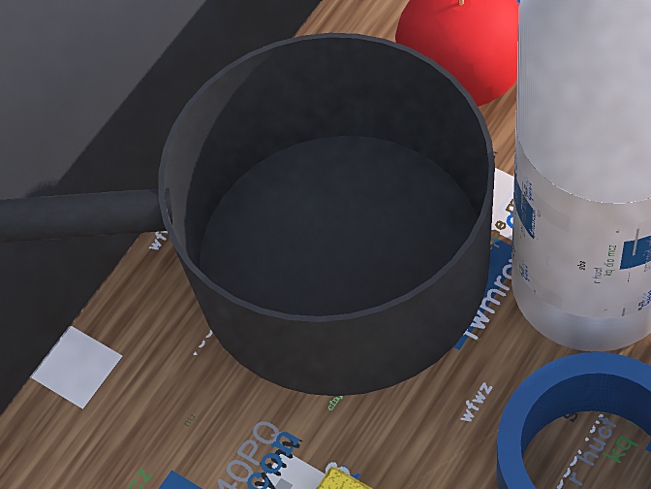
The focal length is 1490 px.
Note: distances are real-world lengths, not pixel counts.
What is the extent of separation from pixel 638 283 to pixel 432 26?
19.2 cm

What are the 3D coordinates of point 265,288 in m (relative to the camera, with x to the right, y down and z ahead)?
(-0.033, 0.024, 0.823)

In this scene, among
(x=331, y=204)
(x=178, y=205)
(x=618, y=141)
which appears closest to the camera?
(x=618, y=141)

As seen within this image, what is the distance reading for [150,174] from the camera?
105.1cm

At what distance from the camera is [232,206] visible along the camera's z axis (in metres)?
0.85

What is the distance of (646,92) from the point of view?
0.58m

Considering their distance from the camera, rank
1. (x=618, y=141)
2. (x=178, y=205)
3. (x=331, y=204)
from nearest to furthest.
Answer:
(x=618, y=141)
(x=178, y=205)
(x=331, y=204)

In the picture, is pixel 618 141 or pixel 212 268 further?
pixel 212 268

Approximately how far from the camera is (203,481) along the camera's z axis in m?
0.78

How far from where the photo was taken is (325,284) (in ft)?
2.69

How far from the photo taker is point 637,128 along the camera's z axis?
23.77 inches

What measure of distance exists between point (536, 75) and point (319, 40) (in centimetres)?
20.6

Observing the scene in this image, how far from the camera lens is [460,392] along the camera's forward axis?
0.79 meters

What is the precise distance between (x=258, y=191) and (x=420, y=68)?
0.424 feet

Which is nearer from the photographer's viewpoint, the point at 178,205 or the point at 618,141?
the point at 618,141

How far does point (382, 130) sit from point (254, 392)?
17.0 centimetres

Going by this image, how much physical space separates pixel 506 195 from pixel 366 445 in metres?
0.17

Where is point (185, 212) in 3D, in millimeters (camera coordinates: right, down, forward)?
(-75, -17, 802)

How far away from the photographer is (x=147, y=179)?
1.05 meters

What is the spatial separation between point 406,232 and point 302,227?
5.8cm

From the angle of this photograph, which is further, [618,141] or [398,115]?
[398,115]

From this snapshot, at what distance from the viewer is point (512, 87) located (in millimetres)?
877

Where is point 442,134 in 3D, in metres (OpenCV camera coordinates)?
(0.064, -0.060, 0.819)
